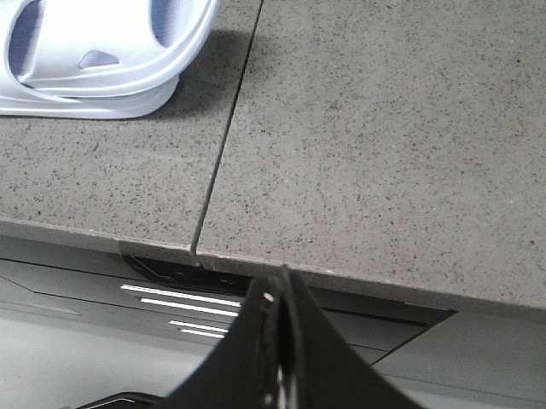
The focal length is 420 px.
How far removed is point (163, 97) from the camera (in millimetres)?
347

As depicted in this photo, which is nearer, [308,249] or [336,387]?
[336,387]

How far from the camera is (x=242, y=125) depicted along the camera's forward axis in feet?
1.15

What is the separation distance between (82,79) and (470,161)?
29.7 centimetres

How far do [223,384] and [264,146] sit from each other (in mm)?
280

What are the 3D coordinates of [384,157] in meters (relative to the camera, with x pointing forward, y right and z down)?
(0.329, 0.089, -0.029)

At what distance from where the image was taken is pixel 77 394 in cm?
100.8

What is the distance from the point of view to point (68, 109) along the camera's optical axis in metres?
0.35

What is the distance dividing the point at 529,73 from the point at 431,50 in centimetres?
8.3

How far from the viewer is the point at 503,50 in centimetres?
37.5

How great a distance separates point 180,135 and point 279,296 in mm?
269

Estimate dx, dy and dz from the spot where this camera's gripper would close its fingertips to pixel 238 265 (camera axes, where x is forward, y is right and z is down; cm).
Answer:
(18.7, -2.6, 1.9)

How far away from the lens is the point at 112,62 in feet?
1.01

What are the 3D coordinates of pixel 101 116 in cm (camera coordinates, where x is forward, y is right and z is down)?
(35.2, -14.1, -6.5)

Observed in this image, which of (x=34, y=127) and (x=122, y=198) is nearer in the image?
(x=122, y=198)

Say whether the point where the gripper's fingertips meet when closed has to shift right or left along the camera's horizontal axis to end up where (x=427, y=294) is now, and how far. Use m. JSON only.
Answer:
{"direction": "right", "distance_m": 0.103}

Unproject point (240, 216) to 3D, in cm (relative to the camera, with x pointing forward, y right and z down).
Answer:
(31.1, -2.2, 1.6)

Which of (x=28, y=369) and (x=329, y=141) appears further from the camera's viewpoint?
(x=28, y=369)

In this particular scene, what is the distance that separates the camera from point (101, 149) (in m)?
0.34

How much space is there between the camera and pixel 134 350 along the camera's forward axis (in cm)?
104.1

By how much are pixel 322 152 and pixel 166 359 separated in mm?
871

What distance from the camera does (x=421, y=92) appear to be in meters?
0.36

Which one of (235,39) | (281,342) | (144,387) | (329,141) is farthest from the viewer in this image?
(144,387)

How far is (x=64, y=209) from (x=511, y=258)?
32.1cm

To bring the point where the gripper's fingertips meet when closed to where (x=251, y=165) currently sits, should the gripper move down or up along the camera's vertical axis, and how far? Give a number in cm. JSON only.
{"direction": "up", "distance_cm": 5.5}

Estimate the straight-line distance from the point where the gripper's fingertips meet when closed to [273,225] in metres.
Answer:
0.19

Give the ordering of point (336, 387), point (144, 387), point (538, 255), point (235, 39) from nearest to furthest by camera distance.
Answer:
point (336, 387) → point (538, 255) → point (235, 39) → point (144, 387)
